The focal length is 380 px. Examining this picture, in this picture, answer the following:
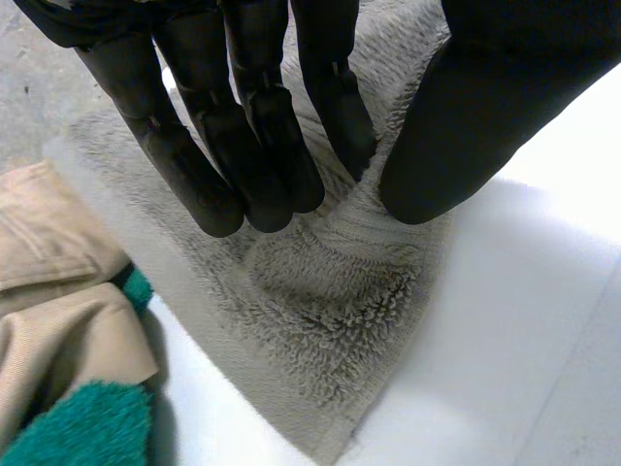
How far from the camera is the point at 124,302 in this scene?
0.168 metres

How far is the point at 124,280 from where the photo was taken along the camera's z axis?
0.195m

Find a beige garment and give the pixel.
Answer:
[58,321]

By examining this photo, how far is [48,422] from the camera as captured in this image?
4.89 inches

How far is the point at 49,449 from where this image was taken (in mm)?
120

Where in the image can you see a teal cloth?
(92, 431)
